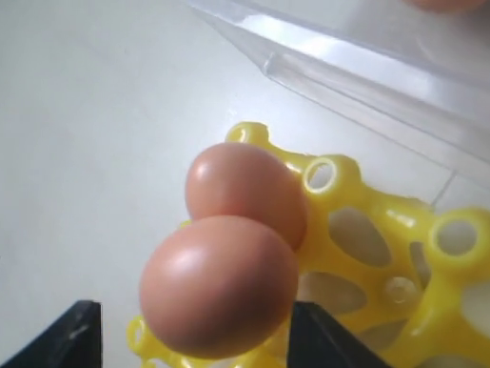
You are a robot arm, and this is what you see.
The brown egg at <219, 281> lies roughly 0.6 in from the fingertips.
